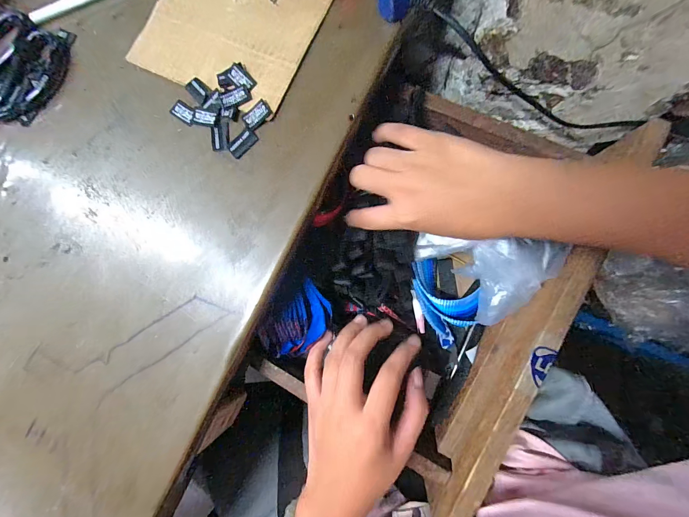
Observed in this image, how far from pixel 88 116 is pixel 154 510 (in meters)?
0.342

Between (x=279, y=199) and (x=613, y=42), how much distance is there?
0.257 m

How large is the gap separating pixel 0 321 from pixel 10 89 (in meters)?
0.217

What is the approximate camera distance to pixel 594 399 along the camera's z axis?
0.328m

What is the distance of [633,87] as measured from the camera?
0.788 ft

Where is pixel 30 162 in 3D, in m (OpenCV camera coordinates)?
(-0.293, -0.090, 0.298)

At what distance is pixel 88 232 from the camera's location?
280mm

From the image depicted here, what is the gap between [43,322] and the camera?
287mm

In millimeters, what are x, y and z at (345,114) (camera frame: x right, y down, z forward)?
(1, -113, 252)

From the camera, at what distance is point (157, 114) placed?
11.03 inches

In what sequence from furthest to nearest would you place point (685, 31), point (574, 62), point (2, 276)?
1. point (2, 276)
2. point (574, 62)
3. point (685, 31)

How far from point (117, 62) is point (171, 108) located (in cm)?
7.9

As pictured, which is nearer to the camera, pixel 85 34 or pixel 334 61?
pixel 334 61

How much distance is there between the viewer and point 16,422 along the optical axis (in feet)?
0.935

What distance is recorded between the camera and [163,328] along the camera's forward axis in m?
0.265

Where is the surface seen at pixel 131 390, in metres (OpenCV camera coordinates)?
(-0.179, 0.111, 0.269)

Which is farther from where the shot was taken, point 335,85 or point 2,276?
point 2,276

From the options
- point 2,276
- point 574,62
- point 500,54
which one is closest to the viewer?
point 574,62

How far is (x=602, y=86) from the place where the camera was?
25.1 cm

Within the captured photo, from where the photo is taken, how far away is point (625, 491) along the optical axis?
223 millimetres

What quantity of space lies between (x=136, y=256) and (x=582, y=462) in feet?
1.392

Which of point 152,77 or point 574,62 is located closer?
point 574,62

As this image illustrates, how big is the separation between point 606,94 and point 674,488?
0.930 ft
